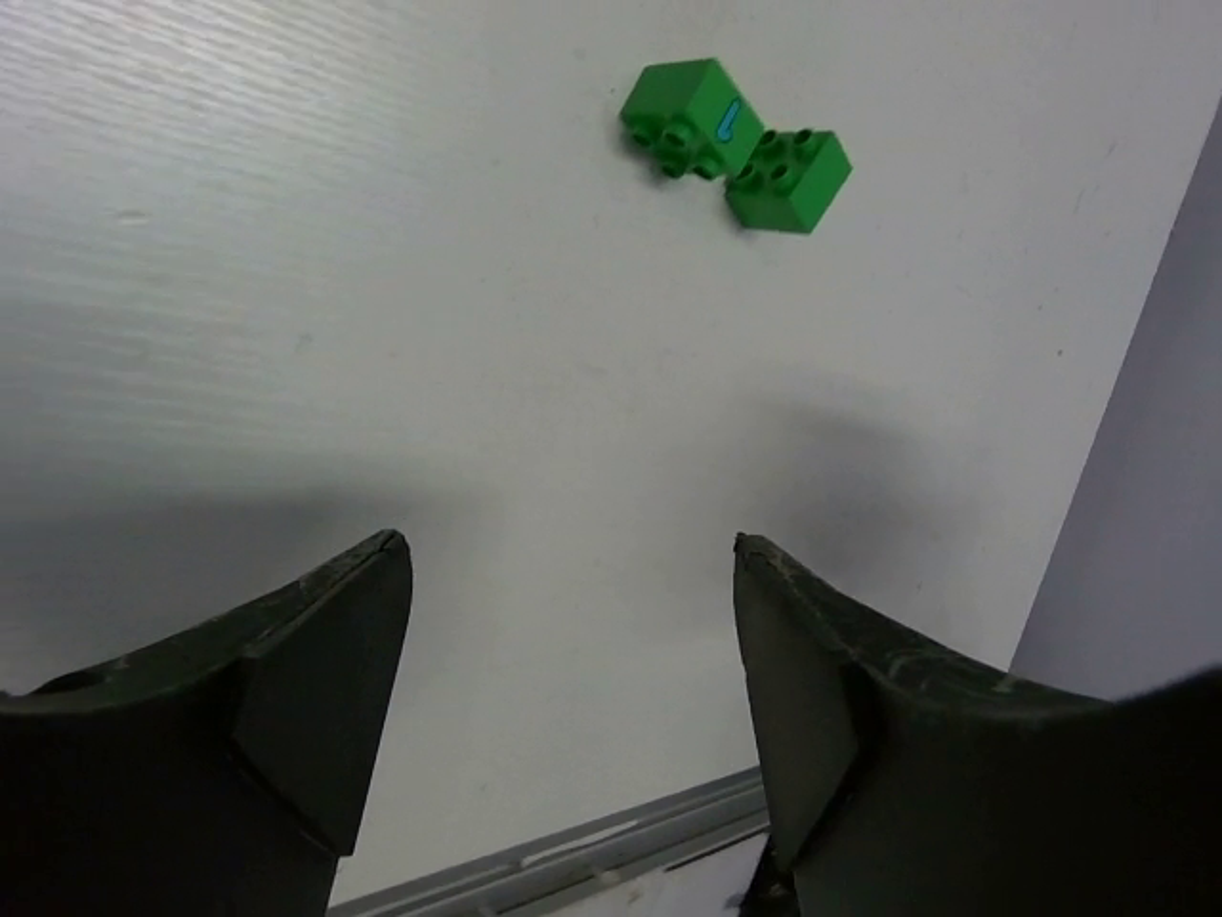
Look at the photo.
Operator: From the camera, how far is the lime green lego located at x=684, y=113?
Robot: Approx. 22.5 cm.
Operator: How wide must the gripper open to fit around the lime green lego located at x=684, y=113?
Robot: Approx. 3.3 cm.
